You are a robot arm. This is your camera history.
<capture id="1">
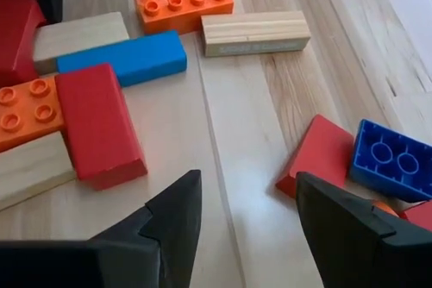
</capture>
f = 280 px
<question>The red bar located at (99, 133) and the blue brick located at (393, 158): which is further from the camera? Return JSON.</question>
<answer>{"result": "blue brick"}</answer>
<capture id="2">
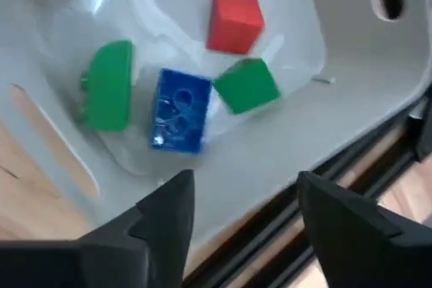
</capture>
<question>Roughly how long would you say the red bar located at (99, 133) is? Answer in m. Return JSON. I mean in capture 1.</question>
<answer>{"result_m": 0.064}</answer>
